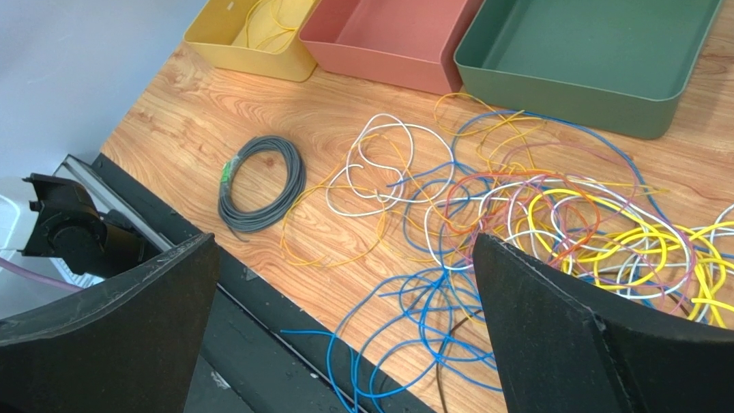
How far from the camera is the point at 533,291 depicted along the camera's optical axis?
0.103 metres

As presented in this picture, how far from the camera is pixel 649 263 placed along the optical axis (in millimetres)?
327

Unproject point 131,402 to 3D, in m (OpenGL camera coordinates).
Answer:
(-0.050, -0.041, -0.091)

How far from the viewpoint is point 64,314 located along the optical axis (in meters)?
0.079

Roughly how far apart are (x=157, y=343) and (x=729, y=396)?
0.345 feet

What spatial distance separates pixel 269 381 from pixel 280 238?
0.146m

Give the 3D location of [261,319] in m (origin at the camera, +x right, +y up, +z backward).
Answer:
(-0.113, -0.120, -0.466)

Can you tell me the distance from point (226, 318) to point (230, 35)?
0.436 metres

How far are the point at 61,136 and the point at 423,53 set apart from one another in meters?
0.611

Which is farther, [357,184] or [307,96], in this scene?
[307,96]

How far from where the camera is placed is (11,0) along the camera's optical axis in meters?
0.587

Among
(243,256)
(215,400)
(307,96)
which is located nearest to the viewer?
(215,400)

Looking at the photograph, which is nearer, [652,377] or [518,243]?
[652,377]

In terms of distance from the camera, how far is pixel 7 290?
636 mm

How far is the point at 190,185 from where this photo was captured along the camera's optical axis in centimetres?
57.3

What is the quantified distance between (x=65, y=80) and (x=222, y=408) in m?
0.586

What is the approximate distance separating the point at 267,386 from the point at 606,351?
0.393 m

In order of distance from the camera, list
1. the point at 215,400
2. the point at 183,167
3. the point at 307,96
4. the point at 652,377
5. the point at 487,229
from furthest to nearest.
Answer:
1. the point at 183,167
2. the point at 307,96
3. the point at 215,400
4. the point at 487,229
5. the point at 652,377

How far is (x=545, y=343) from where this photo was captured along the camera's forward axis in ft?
0.319

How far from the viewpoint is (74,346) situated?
71 millimetres

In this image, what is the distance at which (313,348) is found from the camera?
1.382 feet

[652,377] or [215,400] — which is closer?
[652,377]

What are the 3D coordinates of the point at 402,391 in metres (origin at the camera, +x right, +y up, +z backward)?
(0.029, -0.155, -0.373)
